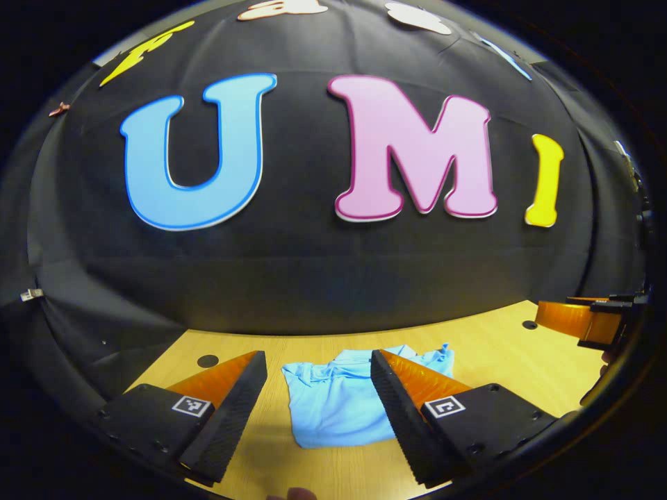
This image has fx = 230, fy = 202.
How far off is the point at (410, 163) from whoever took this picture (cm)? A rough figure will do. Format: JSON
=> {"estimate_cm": 35}
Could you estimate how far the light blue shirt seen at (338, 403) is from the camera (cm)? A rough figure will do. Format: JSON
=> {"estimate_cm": 30}
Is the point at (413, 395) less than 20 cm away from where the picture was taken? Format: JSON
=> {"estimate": true}
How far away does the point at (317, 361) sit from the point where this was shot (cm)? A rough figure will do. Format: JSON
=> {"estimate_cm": 42}
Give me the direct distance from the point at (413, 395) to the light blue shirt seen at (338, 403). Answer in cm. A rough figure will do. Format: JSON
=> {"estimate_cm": 32}
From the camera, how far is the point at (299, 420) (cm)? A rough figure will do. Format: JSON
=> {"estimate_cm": 26}
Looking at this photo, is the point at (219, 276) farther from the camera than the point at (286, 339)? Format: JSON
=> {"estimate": false}
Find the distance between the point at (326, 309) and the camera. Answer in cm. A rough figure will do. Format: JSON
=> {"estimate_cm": 46}
